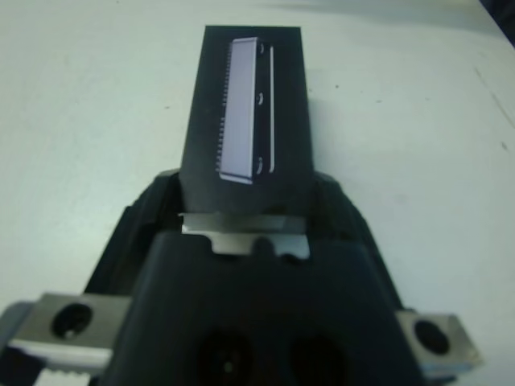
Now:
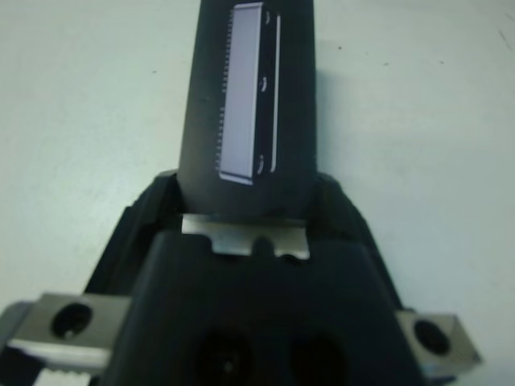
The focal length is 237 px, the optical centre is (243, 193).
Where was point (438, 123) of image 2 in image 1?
[421, 144]
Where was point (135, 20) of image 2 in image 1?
[138, 46]
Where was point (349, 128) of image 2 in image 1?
[344, 149]
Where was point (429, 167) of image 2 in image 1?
[417, 184]
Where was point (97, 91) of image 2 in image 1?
[104, 114]
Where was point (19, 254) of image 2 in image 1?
[28, 278]
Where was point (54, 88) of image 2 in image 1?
[59, 110]
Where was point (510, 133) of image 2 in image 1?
[485, 152]
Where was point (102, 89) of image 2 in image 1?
[109, 112]
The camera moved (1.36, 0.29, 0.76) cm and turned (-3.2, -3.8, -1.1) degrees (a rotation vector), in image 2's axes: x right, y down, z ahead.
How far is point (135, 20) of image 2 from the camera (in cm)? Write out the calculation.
Match in image 1: (138, 46)
Lens distortion: small
With the camera's turn undone = (138, 46) rotated by (3.2, 3.8, 1.1) degrees = (156, 29)
Disparity in x = 156 - 135 = 21 px
Pixels from centre = 156 - 243 = -87 px
Depth = (focal length × move right - pixels from centre × move ahead) / disparity = (237 × 1.36 - (-87) × 0.76) / 21 = (322.32 - (-66.12)) / 21 = 388.44 / 21 = 18.5 cm
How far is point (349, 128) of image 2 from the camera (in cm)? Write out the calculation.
Match in image 1: (344, 149)
Lens distortion: small
With the camera's turn undone = (344, 149) rotated by (3.2, 3.8, 1.1) degrees = (366, 136)
Disparity in x = 366 - 349 = 17 px
Pixels from centre = 366 - 243 = 123 px
Depth = (focal length × move right - pixels from centre × move ahead) / disparity = (237 × 1.36 - 123 × 0.76) / 17 = (322.32 - 93.48) / 17 = 228.84 / 17 = 13.5 cm
